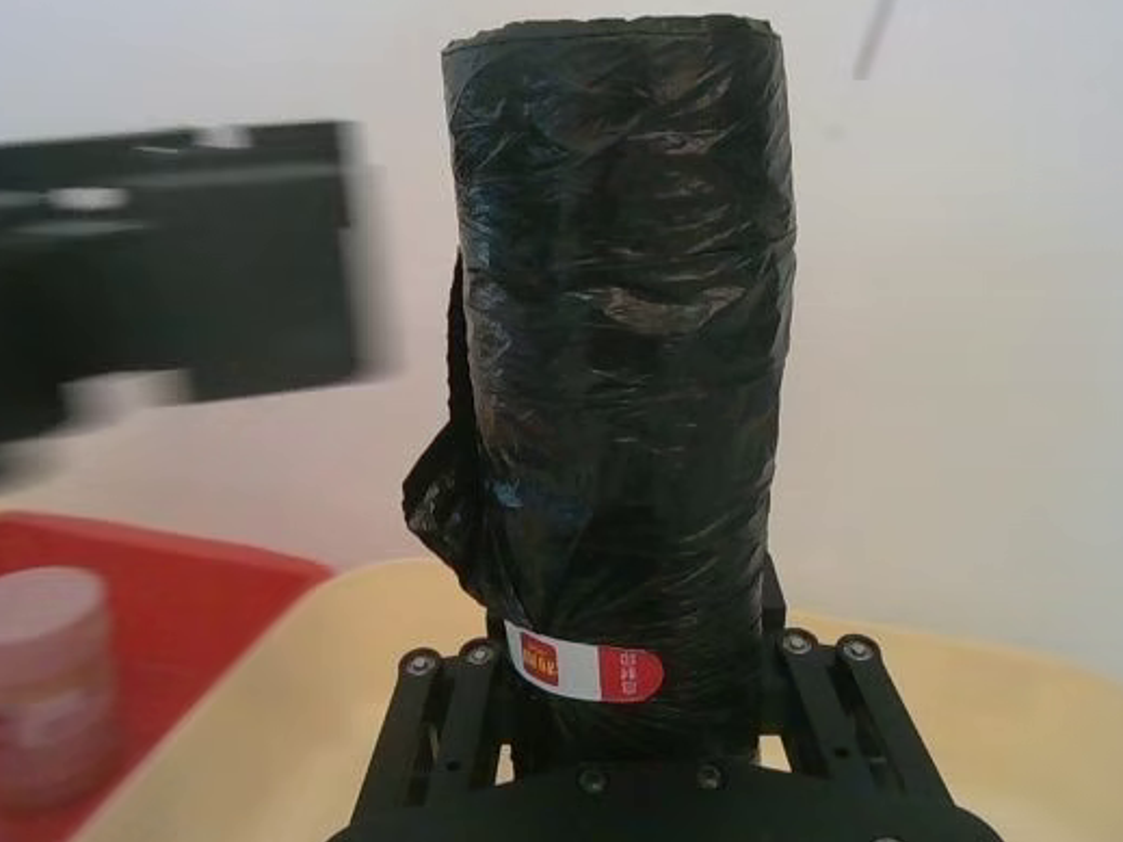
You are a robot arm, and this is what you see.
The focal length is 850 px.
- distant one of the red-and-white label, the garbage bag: the red-and-white label
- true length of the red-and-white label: 2.4 centimetres
